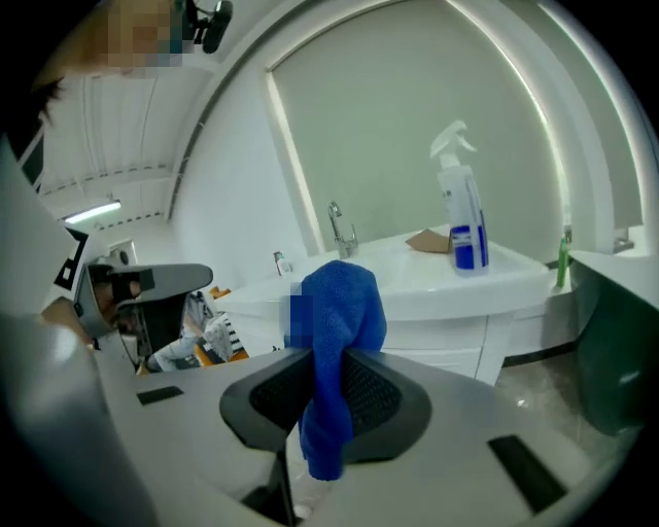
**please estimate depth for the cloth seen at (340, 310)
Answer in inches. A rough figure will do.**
4 in.

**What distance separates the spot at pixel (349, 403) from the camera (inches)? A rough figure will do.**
3 in.

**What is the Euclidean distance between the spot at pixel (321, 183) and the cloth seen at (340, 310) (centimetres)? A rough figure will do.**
Somewhere around 92 cm.

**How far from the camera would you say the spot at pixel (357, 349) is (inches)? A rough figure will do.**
About 4 in from the camera.

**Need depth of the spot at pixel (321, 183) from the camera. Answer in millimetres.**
849 mm.

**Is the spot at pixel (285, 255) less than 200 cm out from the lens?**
yes

